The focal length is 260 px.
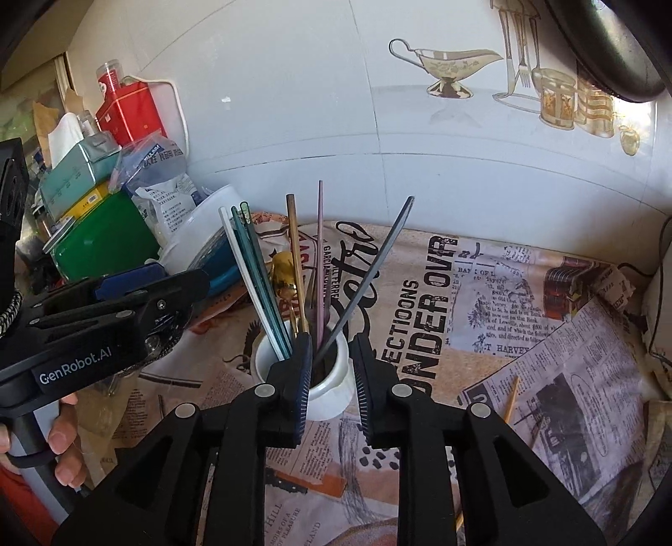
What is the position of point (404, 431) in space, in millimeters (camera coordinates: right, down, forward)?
(22, 45, 64)

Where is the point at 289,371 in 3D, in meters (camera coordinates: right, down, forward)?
(-0.015, 0.036, 0.095)

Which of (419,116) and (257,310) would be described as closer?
(257,310)

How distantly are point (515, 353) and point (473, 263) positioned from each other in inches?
6.43

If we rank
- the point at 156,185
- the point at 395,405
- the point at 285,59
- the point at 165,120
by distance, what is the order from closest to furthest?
the point at 395,405 → the point at 285,59 → the point at 156,185 → the point at 165,120

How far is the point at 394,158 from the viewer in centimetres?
32.3

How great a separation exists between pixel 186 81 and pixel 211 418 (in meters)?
0.511

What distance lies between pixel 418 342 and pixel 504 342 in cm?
11.8

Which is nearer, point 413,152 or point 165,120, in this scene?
point 413,152

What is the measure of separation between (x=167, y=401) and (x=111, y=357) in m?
0.337

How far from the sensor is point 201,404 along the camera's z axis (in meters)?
0.301

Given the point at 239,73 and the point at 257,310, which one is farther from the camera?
the point at 239,73

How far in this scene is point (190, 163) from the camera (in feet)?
1.490

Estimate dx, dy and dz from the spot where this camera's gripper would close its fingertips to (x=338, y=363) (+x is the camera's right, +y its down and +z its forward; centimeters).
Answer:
(0.8, 3.6, 8.3)

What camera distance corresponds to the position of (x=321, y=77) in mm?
267

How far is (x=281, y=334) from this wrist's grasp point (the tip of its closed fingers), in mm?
133

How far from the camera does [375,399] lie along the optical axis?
78 mm

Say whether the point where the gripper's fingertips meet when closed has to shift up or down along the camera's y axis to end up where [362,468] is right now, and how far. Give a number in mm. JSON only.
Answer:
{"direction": "down", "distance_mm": 163}

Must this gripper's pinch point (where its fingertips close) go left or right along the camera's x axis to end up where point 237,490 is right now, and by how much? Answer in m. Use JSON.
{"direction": "left", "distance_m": 0.022}

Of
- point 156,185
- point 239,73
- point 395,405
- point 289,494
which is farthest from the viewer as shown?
point 156,185

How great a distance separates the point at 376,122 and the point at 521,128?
0.193 meters

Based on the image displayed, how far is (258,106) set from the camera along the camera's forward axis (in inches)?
12.86

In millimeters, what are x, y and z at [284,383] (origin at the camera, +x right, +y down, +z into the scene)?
(-16, 38, 87)

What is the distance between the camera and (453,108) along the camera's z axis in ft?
0.780

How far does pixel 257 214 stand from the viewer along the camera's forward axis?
413 millimetres

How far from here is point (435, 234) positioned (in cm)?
34.9

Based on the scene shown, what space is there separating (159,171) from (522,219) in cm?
56.8
